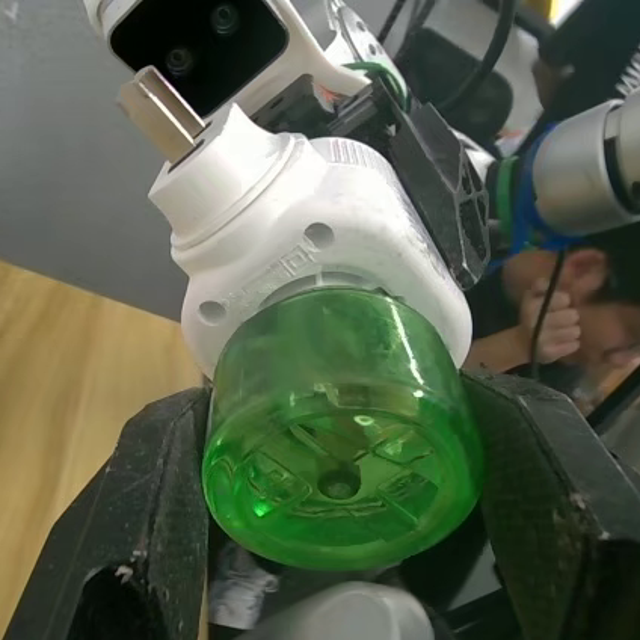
> How much distance separates the camera from the green bottle? Tell me briefly.
Relative to the camera, the green bottle sits at a depth of 3.3 inches.
> In the real world, how wide is the green bottle? Tell me briefly.
The real width of the green bottle is roughly 1.5 inches.
